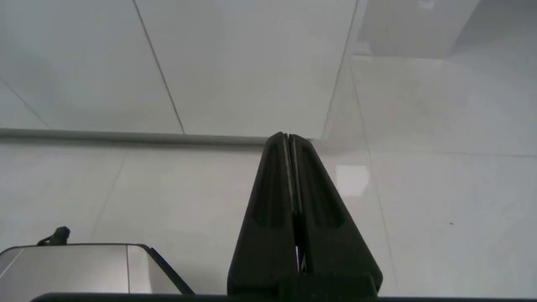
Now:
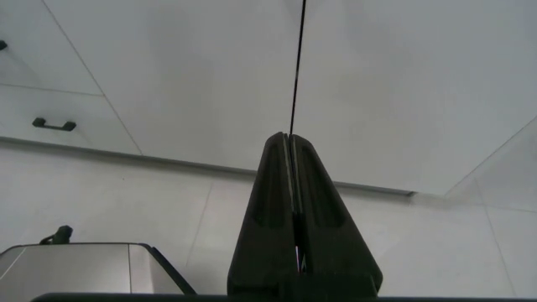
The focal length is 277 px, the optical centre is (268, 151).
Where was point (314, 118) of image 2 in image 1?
[183, 72]
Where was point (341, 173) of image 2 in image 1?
[233, 127]
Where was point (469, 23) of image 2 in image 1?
out of view
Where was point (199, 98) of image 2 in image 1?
[76, 62]
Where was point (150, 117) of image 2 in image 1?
[42, 87]
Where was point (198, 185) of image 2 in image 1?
[113, 155]
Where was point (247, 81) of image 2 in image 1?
[109, 40]
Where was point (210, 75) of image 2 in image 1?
[75, 36]
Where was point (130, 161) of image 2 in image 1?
[49, 140]
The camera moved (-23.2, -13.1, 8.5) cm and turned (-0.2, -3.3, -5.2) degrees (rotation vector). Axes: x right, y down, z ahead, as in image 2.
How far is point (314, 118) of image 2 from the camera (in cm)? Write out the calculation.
Match in image 1: (183, 72)
Lens distortion: small
Corrected for the turn = (183, 72) rotated by (0.2, 3.3, 5.2) degrees = (207, 66)
Shift in x = 207 − 314 = -107 px
Pixels from centre = 207 − 268 = -61 px
Depth = (focal length × move right − pixels from centre × move ahead) ÷ shift = (277 × (-23.2) − (-61) × 8.5) ÷ (-107) = (-6426.4 − (-518.5)) ÷ (-107) = -5907.9 ÷ (-107) = 55.2 cm
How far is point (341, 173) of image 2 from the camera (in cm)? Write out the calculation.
Match in image 1: (233, 127)
Lens distortion: small
Corrected for the turn = (233, 127) rotated by (0.2, 3.3, 5.2) degrees = (251, 124)
Shift in x = 251 − 341 = -90 px
Pixels from centre = 251 − 268 = -17 px
Depth = (focal length × move right − pixels from centre × move ahead) ÷ shift = (277 × (-23.2) − (-17) × 8.5) ÷ (-90) = (-6426.4 − (-144.5)) ÷ (-90) = -6281.9 ÷ (-90) = 69.8 cm
